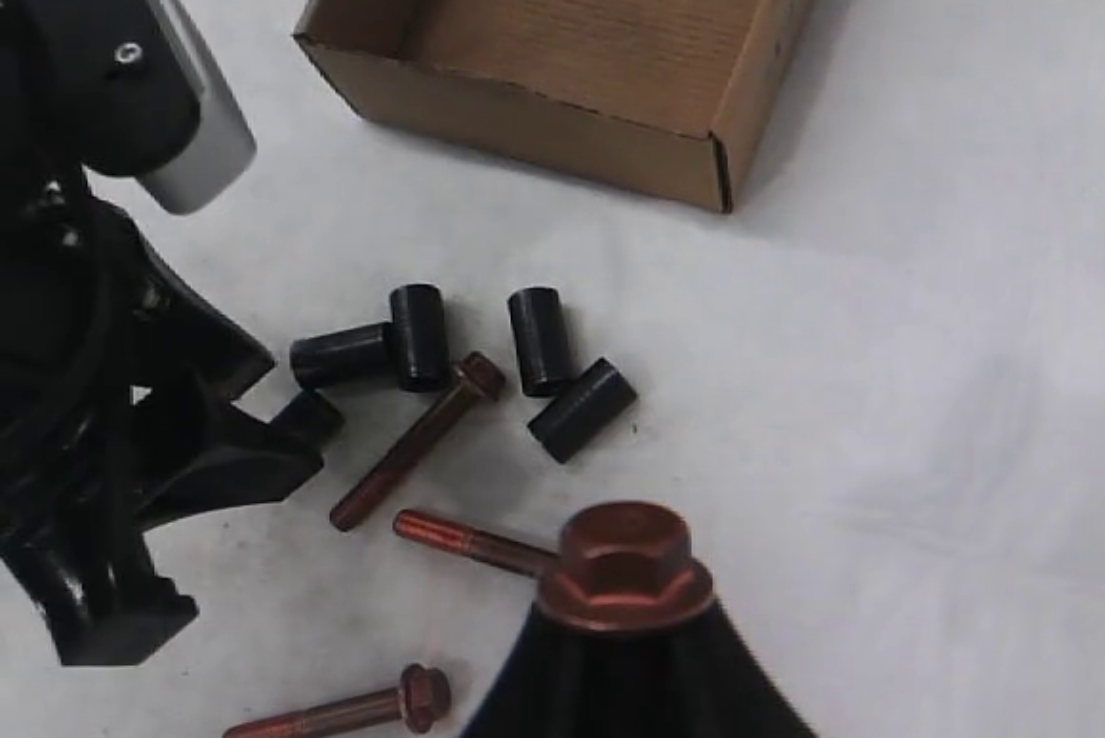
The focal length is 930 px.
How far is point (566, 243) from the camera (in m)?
0.33
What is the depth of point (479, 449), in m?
0.32
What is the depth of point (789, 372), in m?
0.30
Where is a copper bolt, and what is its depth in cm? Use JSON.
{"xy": [627, 565], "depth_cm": 9.7}
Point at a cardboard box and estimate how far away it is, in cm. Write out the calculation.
Position in the image: (517, 119)
Endpoints: (330, 85), (780, 85)
Apparent size = 780 - 330 = 450 px
Real size ≈ 15.6 cm
Depth = focal length · real size / apparent size = 930 · 15.6 / 450 = 32.2 cm
